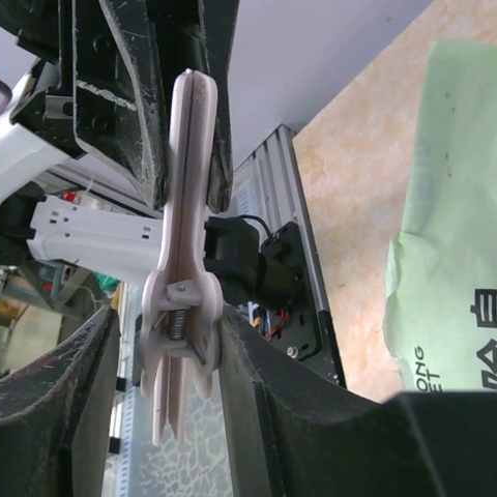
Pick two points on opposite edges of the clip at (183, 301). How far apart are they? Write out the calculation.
Real size ≈ 11.4 cm
Edges: (169, 425), (211, 78)
Size in the image = √((211 - 169)² + (425 - 78)²) = 350 px
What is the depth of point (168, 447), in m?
0.702
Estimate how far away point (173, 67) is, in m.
0.163
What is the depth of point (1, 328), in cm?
439.2
